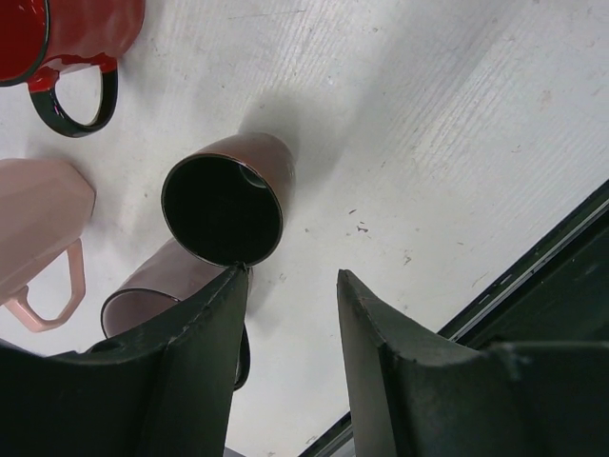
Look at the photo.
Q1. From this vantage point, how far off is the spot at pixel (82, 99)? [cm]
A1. The spot at pixel (82, 99) sits about 26.9 centimetres away.

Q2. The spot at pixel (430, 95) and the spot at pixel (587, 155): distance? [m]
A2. roughly 0.103 metres

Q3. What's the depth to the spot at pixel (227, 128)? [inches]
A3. I'd estimate 10.2 inches.

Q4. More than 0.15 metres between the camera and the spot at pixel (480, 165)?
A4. Yes.

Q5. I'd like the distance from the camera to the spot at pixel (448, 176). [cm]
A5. 24.9 centimetres, roughly.

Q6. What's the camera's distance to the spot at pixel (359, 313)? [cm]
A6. The spot at pixel (359, 313) sits about 9.7 centimetres away.

